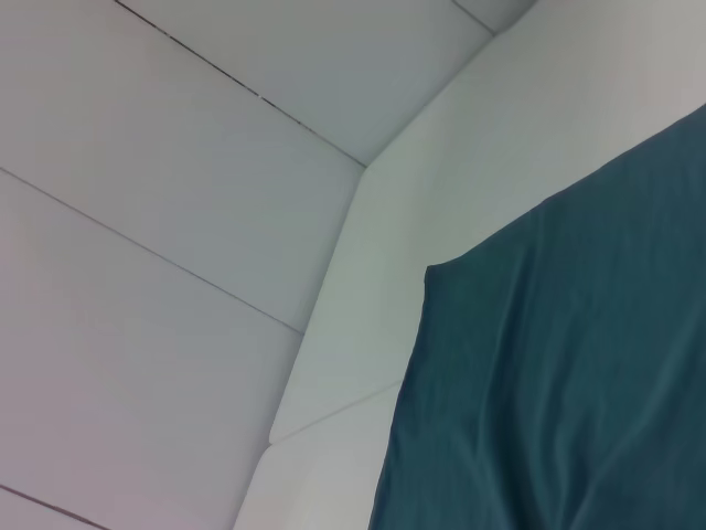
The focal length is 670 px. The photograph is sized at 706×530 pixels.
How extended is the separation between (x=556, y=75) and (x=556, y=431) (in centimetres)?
46.6

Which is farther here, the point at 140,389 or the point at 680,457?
the point at 140,389

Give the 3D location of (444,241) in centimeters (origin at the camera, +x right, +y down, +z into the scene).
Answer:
(10.2, -3.1, 80.2)

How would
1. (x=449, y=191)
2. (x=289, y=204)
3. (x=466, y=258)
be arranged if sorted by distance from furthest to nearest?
(x=289, y=204), (x=449, y=191), (x=466, y=258)

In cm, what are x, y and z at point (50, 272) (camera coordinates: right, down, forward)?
(-42.7, 0.7, 93.1)

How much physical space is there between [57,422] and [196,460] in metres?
0.19

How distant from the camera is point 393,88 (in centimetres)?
117.6

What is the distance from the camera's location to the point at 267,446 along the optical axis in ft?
3.31

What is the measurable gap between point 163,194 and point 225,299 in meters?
0.19

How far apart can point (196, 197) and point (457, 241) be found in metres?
0.50

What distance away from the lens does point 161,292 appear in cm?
100.4

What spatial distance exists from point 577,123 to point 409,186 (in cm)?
39.6

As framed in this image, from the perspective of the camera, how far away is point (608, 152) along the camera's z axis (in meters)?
0.59

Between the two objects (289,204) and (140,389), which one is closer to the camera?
(140,389)

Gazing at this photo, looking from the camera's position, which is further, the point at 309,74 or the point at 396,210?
the point at 309,74

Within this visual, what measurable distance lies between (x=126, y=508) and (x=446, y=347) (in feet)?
1.68

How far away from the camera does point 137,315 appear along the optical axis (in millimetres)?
973

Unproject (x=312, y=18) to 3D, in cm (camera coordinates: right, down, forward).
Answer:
(-7.6, -40.7, 109.9)

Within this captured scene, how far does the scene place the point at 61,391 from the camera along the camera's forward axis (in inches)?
34.97

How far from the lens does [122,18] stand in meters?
1.13

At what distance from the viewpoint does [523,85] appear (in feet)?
2.76

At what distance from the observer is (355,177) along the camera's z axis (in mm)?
1286

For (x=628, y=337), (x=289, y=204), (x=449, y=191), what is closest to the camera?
(x=628, y=337)
